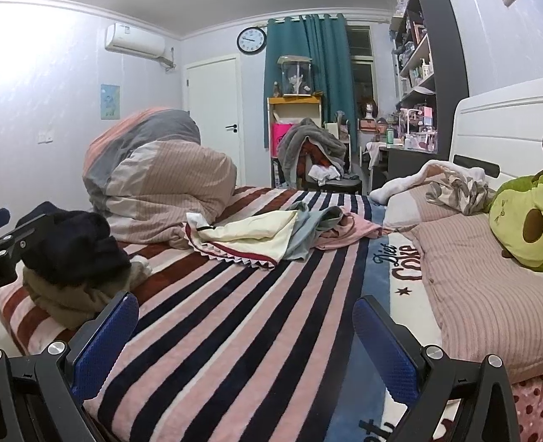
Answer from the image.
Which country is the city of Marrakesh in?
Marrakesh is in Morocco.

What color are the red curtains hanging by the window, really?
Teal

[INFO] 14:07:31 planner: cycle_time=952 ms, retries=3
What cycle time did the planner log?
952 ms

Depth of the cream garment at (249, 232) from the viewer?
about 747 millimeters

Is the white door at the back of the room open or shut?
Shut

Could you work out the distance between the surface at (212, 93) and the cream garment at (249, 232)?
about 3242 millimeters

The striped bed at (249, 334) — depth?
about 406 millimeters

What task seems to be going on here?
A robot seems to be tidying or sorting clothes on a bed.

